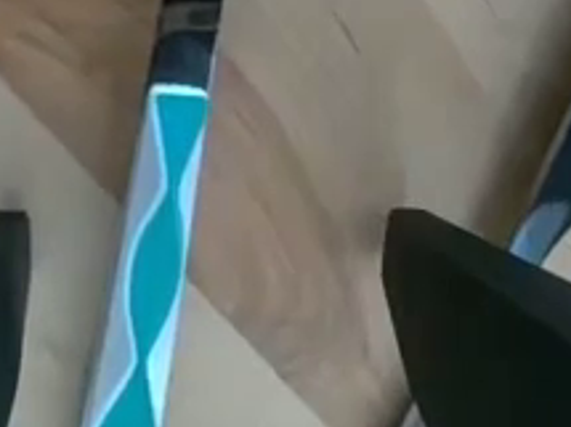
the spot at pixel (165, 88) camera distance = 95 millimetres
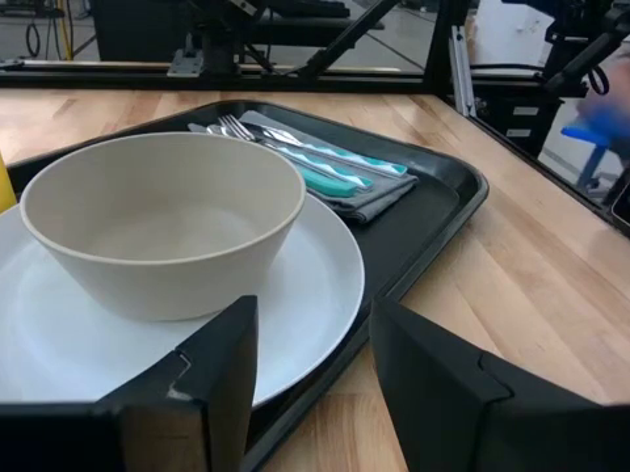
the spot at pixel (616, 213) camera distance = 419 millimetres
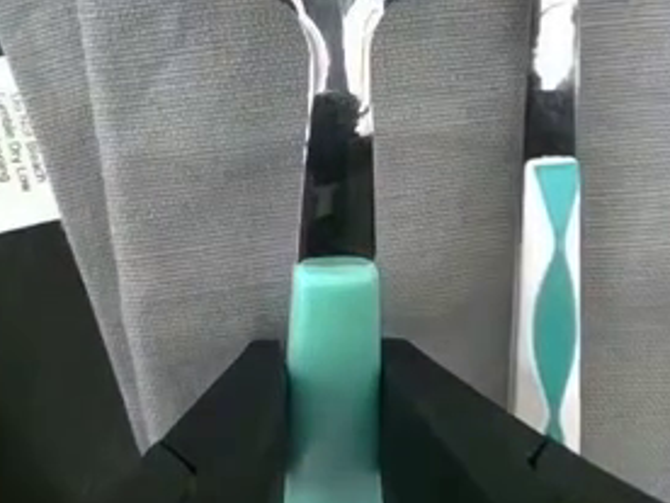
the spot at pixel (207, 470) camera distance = 68 millimetres
